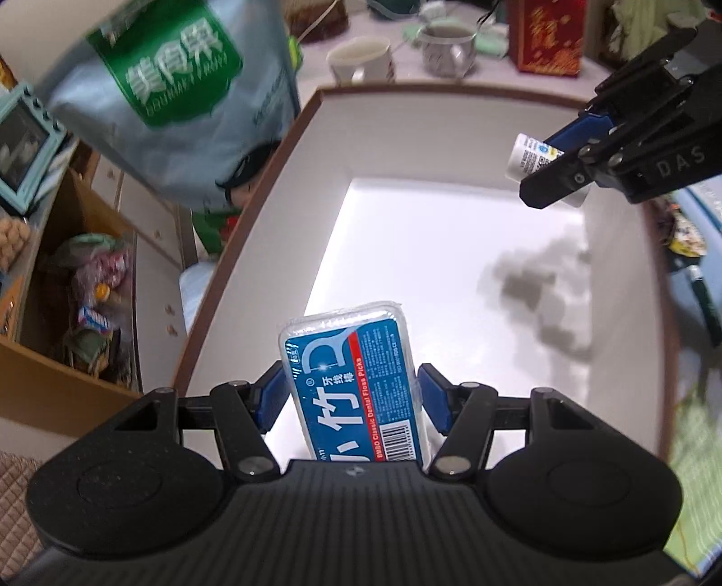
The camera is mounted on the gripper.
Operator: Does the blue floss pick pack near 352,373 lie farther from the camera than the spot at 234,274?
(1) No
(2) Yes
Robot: 1
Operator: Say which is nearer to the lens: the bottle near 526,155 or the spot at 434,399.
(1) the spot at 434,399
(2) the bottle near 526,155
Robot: 1
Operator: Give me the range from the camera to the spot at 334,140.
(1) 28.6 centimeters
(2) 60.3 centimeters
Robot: 1
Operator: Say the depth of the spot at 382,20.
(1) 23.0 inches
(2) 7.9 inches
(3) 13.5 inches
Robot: 1
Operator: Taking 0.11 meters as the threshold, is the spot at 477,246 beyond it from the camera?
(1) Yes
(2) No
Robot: 1
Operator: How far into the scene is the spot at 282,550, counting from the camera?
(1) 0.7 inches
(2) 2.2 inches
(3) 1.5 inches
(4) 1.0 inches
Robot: 3
